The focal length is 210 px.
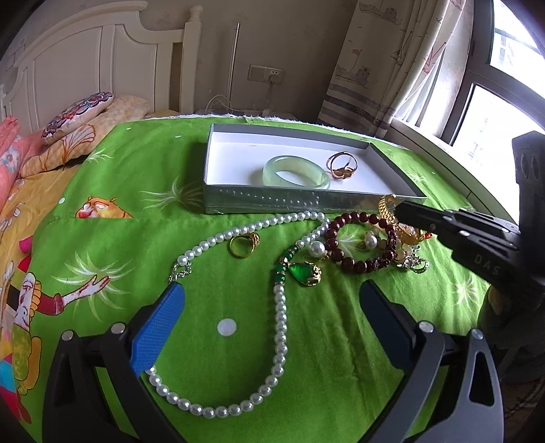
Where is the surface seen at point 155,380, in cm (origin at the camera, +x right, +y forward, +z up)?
(-6.7, 8.1, -9.0)

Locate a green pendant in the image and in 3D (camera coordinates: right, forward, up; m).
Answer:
(302, 273), at (0.023, 0.158, -0.039)

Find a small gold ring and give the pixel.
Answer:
(243, 244)

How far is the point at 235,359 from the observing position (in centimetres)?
10.7

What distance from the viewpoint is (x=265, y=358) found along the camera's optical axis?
0.11 m

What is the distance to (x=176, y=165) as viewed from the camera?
23.9 centimetres

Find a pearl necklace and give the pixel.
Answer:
(281, 324)

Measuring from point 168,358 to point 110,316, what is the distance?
0.169 feet

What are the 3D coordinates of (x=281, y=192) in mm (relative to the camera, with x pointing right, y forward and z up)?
(8, 189, 26)

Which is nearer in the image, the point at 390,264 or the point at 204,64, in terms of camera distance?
the point at 390,264

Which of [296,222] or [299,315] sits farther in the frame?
[296,222]

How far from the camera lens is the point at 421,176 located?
0.39 metres

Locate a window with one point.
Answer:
(497,93)

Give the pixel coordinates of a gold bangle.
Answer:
(389, 205)

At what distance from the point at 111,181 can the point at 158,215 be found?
0.10m

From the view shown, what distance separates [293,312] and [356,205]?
0.14 m

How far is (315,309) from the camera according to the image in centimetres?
14.1

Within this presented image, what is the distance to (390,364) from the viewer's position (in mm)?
111

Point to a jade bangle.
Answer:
[295, 172]

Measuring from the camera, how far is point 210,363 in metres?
0.10

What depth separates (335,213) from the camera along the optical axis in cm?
22.3

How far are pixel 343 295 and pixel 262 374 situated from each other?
85 mm

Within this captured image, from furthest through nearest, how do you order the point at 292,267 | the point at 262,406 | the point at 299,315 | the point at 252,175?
the point at 252,175
the point at 292,267
the point at 299,315
the point at 262,406
